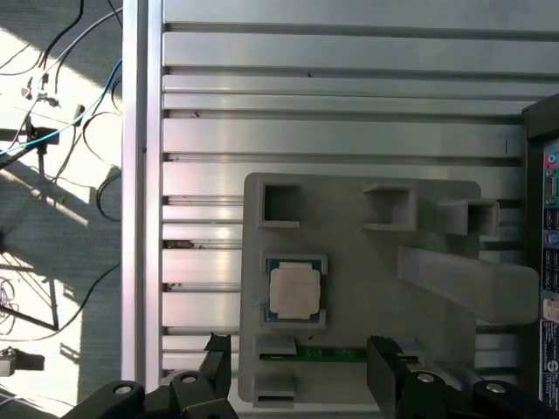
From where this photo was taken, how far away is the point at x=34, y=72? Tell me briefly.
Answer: Approximately 43.9 in.
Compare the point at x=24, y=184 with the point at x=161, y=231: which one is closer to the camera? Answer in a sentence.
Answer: The point at x=161, y=231 is closest.
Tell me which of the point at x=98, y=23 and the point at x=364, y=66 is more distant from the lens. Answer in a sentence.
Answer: The point at x=98, y=23 is the more distant one.
